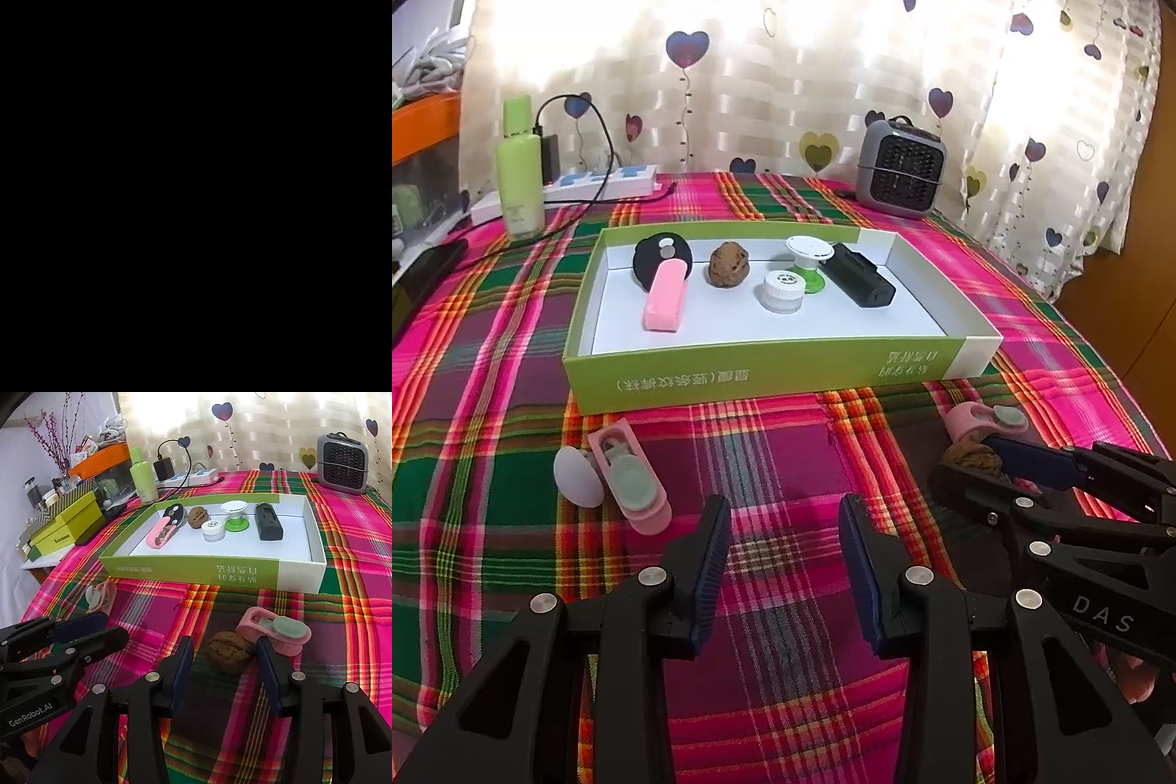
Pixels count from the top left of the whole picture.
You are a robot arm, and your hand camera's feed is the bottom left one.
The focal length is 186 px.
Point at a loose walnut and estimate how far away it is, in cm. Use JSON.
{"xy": [229, 656], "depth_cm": 10.5}
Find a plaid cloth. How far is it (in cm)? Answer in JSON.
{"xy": [375, 633], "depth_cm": 11.0}
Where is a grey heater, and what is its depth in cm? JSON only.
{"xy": [342, 464], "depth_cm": 25.1}
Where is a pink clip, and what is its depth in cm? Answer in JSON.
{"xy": [273, 636], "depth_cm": 11.0}
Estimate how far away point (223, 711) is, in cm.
10.2
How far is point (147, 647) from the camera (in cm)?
14.1
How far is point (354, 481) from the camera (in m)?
0.264
